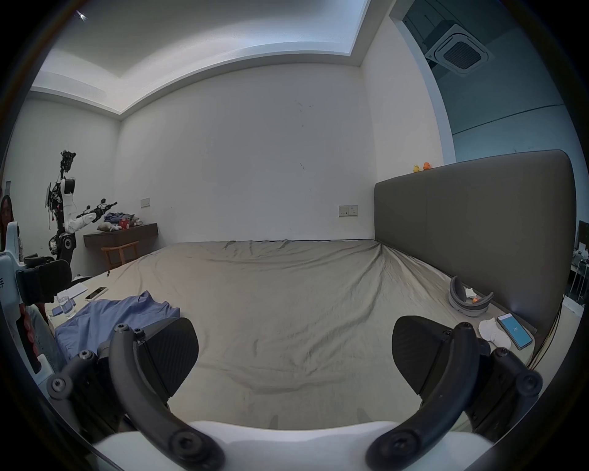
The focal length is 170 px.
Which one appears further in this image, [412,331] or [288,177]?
[288,177]

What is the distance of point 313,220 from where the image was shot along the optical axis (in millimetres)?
1501

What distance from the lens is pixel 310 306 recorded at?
0.526 m

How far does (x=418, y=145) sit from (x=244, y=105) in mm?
1520

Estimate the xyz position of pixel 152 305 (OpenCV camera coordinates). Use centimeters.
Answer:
(-51.8, 25.2, 45.9)

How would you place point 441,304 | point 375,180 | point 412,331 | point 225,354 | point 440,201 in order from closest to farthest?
point 412,331
point 225,354
point 441,304
point 440,201
point 375,180

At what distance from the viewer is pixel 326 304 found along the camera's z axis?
1.737ft

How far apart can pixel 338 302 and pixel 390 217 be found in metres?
0.896

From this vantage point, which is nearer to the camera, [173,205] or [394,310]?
[394,310]

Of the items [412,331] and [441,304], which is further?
[441,304]

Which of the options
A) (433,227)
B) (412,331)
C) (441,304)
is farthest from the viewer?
(433,227)

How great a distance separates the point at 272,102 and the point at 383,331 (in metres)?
1.828

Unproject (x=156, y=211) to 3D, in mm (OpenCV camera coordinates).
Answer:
(-1528, -274, 1516)

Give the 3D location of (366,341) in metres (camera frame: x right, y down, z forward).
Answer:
(0.171, 0.253, 0.345)

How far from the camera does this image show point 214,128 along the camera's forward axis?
4.492 ft

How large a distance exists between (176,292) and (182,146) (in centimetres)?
156.2

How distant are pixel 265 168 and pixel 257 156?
13.4cm

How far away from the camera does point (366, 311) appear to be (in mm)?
465

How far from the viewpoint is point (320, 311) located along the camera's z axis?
0.496 metres

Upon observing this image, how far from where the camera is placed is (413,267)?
2.417 feet

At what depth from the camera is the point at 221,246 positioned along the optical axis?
4.434 feet

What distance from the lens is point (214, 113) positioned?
1.339 metres

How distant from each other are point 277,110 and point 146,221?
1.859 m
